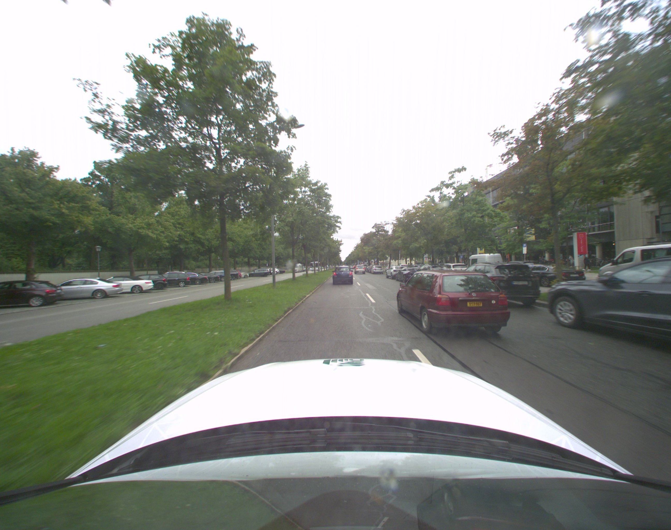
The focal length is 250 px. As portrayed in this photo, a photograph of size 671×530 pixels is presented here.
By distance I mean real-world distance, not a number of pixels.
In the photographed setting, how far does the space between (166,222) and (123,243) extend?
6.83 meters

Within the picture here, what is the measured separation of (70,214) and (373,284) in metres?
21.2

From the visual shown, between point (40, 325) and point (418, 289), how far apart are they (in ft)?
38.6

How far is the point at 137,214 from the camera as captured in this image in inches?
994

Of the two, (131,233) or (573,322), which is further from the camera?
(131,233)

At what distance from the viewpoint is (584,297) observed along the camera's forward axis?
5.56 meters

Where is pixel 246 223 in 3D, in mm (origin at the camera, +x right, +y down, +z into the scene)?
(-3968, -1673, 10649)

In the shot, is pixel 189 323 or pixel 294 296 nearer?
pixel 189 323

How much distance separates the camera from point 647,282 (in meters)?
4.51

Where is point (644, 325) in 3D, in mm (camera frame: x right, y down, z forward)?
(5284, 1060, 4361)

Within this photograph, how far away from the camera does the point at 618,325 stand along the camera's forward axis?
16.0ft

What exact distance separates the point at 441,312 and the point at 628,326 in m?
3.44

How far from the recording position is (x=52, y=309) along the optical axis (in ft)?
40.9

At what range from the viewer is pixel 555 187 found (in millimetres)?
9311

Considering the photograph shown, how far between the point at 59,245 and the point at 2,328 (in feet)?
121

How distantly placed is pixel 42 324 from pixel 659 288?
15.8 meters

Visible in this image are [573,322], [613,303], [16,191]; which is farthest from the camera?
[16,191]

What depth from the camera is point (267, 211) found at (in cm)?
1040

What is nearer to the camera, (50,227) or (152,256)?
(50,227)

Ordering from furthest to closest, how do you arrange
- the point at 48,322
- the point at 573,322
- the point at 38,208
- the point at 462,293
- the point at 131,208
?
the point at 131,208
the point at 38,208
the point at 48,322
the point at 573,322
the point at 462,293

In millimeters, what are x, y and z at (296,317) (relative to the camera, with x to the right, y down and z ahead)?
(-1290, 1580, 7448)

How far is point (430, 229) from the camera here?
21.2 metres

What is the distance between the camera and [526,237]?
34.6 meters
